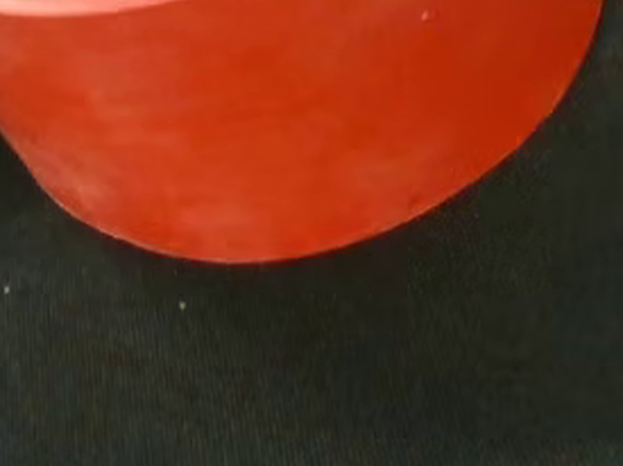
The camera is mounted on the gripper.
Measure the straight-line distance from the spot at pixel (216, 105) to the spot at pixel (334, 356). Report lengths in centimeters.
Close to 3.6 cm.

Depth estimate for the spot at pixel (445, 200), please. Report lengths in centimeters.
I'd say 18.1 cm.

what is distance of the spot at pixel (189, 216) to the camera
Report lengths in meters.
0.176 m, roughly.

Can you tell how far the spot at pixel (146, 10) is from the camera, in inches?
It's 5.7 in away.

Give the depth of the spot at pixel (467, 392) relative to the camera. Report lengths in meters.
The camera is 0.166 m from the spot at pixel (467, 392).

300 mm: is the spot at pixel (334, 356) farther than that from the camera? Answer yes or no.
no

